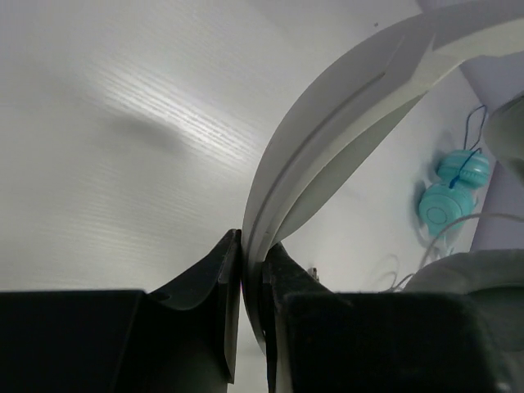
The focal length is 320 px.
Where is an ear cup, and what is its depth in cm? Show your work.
Pixel: (443, 205)
Opposite edges: (432, 185), (454, 220)
Size in the image = √((454 − 432)² + (220 − 185)²) = 41 px
Real size ≈ 6.7 cm
Depth = focal length × real size ÷ size in the image = 320 × 6.7 ÷ 41 = 52.3 cm
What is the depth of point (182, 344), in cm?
5.2
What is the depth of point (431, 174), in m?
0.592
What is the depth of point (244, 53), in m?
0.319
